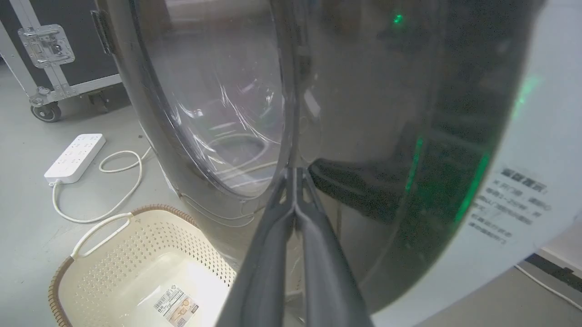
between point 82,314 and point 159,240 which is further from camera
point 159,240
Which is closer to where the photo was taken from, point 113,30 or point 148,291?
point 113,30
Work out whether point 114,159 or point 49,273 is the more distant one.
point 114,159
